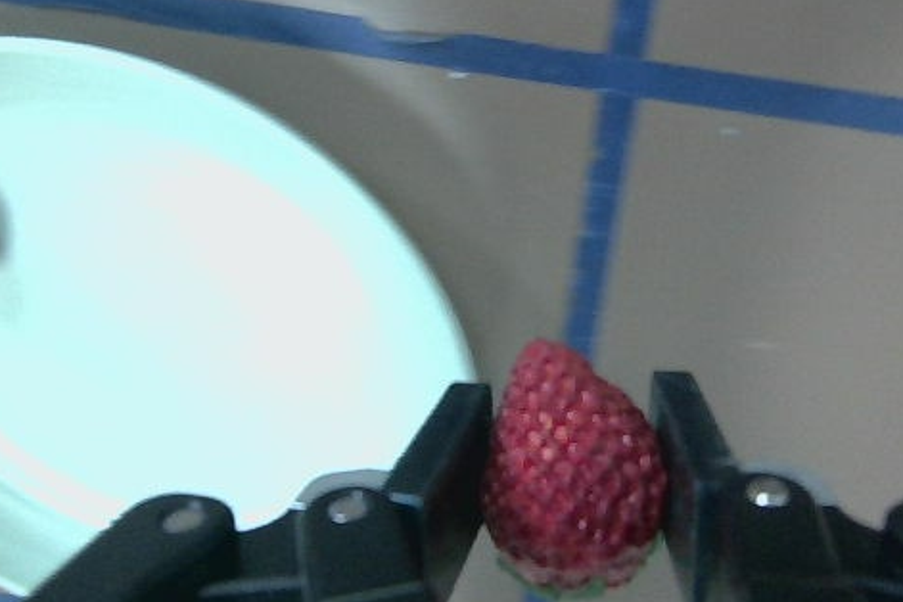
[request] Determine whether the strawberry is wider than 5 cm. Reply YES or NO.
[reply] NO
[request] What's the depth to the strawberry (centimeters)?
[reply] 13.1 cm
